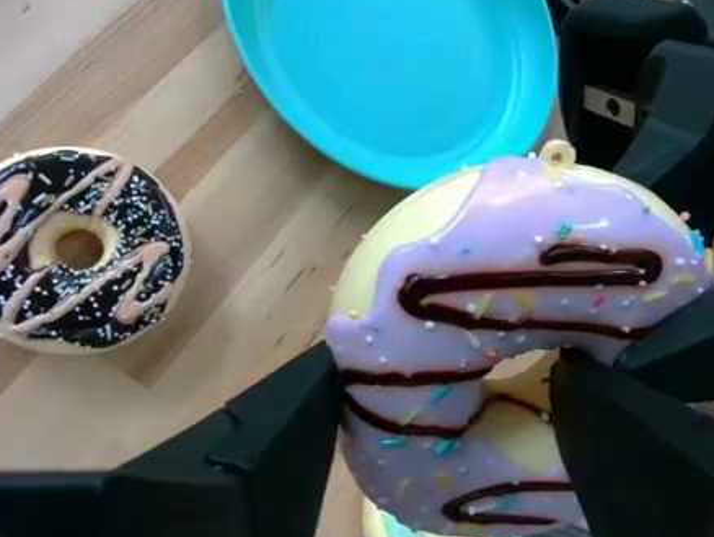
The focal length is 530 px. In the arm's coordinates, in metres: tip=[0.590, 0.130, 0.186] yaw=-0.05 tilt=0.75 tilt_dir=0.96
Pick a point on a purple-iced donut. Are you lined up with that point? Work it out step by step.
Purple-iced donut: pixel (535, 258)
Going straight down, the gripper lands at: (456, 370)
Gap right in the image ≈ -0.003 m
Gap up in the image ≈ 0.015 m
Image right, in the arm's axes = (cos(yaw), sin(yaw)) = (cos(-0.05), sin(-0.05)) = (0.999, -0.050)
Image up, in the arm's axes = (-sin(yaw), cos(yaw)) = (0.050, 0.999)
Move = gap right · image right + gap up · image up = -0.003 · (0.999, -0.050) + 0.015 · (0.050, 0.999) = (-0.002, 0.015) m
Goal = tip + move = (0.590, 0.130) + (-0.002, 0.015) = (0.588, 0.145) m
Length of the move = √((-0.002)² + 0.015²) = 0.015 m
Lined up (within 0.02 m)? 0.015 < 0.02, so yes
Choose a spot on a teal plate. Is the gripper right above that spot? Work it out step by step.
Teal plate: pixel (388, 62)
Going straight down, the gripper lands at: (456, 370)
Gap right in the image ≈ 0.044 m, ignoring height (the point only appears left of the landing spot because of the viewpoint)
Gap up in the image ≈ 0.185 m
Image right, in the arm's axes = (cos(yaw), sin(yaw)) = (cos(-0.05), sin(-0.05)) = (0.999, -0.050)
Image up, in the arm's axes = (-sin(yaw), cos(yaw)) = (0.050, 0.999)
Move = gap right · image right + gap up · image up = 0.044 · (0.999, -0.050) + 0.185 · (0.050, 0.999) = (0.053, 0.183) m
Goal = tip + move = (0.590, 0.130) + (0.053, 0.183) = (0.643, 0.313) m
Length of the move = √(0.053² + 0.183²) = 0.191 m
Lined up (within 0.02 m)? 0.191 ≥ 0.02, so no
